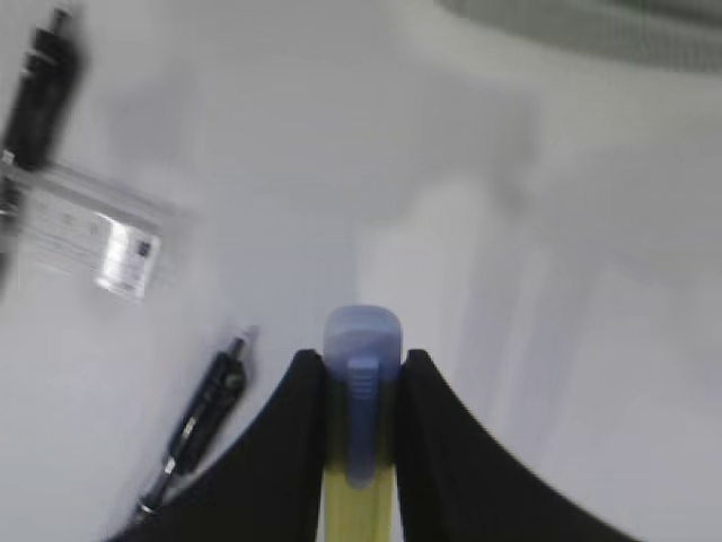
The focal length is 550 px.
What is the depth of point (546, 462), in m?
0.225
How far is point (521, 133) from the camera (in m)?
0.208
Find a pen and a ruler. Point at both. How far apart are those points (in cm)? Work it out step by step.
Pen: pixel (195, 433), depth ≈ 21.6 cm
Ruler: pixel (90, 235), depth ≈ 21.0 cm
Difference across the image ≈ 8.5 cm
Depth difference = 21.6 − 21.0 = 0.6 cm
Total distance = √(difference across the image² + depth difference²) = √(8.5² + 0.6²) = 8.5 cm
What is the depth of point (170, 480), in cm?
21.9
